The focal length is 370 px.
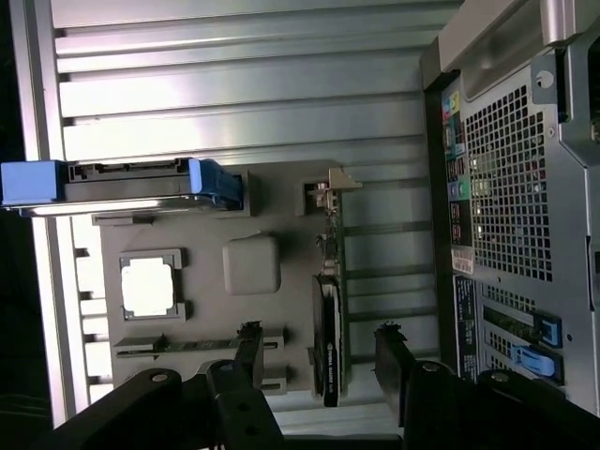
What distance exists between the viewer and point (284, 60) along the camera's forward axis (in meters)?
0.330

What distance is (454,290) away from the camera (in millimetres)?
322

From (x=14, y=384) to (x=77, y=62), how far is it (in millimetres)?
1290

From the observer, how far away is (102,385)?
0.341 m

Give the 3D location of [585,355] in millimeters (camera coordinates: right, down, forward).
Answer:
(139, 61, 177)

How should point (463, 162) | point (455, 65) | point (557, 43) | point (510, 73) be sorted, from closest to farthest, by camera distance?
1. point (557, 43)
2. point (510, 73)
3. point (455, 65)
4. point (463, 162)

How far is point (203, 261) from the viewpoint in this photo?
33.0 centimetres

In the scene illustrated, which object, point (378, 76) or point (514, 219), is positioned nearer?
point (514, 219)

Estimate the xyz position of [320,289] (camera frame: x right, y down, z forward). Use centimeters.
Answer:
(1.5, 4.2, 26.3)

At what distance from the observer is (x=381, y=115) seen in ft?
1.087

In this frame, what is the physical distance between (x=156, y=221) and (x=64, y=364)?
16.1 centimetres

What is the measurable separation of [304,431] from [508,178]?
0.279m

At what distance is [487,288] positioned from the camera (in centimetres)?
30.3

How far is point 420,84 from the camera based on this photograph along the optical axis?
329mm

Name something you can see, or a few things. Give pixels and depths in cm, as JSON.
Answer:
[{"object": "hard drive", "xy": [121, 184], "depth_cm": 18.1}, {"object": "holder", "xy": [252, 266], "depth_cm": 19.1}, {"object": "memory stick", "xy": [187, 344], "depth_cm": 32.3}, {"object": "gpu", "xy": [327, 338], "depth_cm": 25.8}, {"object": "processor chip", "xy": [149, 284], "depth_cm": 31.5}]

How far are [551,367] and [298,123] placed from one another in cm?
25.7

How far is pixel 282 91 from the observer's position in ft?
1.088

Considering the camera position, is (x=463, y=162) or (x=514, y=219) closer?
(x=514, y=219)
